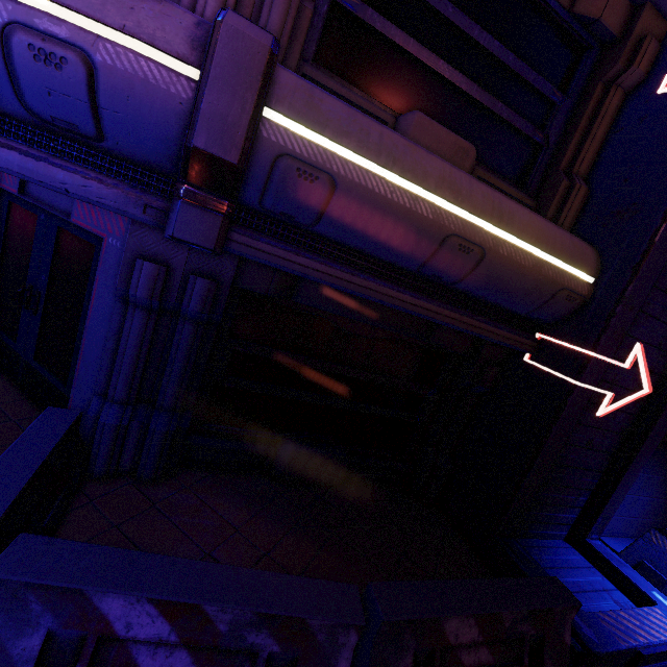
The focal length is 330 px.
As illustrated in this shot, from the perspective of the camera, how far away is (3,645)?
2.01 metres

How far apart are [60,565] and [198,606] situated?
0.92 metres

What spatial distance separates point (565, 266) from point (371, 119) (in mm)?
3038

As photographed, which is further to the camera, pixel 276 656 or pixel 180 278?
pixel 180 278

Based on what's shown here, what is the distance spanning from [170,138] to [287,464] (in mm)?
4194

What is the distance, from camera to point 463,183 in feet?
11.6

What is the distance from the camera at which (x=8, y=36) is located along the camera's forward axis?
234 cm

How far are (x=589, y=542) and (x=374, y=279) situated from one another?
229 inches

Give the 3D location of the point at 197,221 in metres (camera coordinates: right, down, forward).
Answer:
(-1.17, -0.97, 2.88)

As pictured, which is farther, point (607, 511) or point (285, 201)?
point (607, 511)

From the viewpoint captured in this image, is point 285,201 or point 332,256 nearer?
point 285,201

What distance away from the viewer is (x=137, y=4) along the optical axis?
7.88 ft

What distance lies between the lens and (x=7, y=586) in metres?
2.00

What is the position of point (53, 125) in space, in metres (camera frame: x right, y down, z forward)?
(-2.29, -1.70, 2.73)

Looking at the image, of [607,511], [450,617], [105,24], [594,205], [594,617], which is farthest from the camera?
[607,511]

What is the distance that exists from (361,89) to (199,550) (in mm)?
5538

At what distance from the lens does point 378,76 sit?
404 cm

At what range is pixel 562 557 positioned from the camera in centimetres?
531

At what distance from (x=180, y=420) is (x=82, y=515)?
1.27m

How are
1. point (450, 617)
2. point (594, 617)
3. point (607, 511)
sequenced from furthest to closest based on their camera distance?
point (607, 511), point (594, 617), point (450, 617)

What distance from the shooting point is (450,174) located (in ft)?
11.5

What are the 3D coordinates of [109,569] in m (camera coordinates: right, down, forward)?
(-1.49, 1.57, 2.22)

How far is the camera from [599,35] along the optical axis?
4516mm
